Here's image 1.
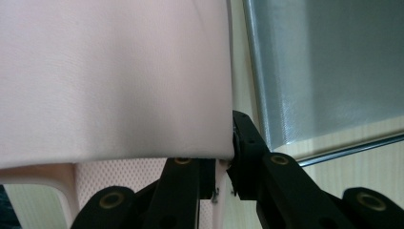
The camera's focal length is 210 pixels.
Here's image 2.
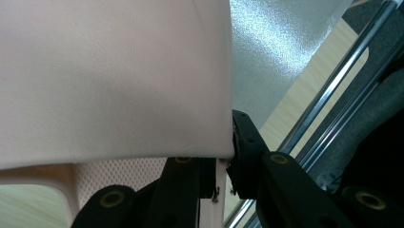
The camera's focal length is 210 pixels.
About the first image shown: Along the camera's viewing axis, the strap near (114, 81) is 2.7 inches out.
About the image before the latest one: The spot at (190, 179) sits 2.5 inches from the camera.
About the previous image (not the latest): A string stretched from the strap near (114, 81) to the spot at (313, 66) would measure 8.3 inches.
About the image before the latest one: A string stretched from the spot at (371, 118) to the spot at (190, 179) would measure 10.5 inches.
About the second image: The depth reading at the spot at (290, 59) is 6.3 inches.
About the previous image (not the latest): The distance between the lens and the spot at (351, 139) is 9.5 inches.
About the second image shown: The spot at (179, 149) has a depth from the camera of 2.9 inches.
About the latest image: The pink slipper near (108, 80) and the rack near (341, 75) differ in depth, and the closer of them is the pink slipper.
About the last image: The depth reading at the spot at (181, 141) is 2.9 inches.
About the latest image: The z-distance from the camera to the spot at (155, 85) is 2.8 inches.
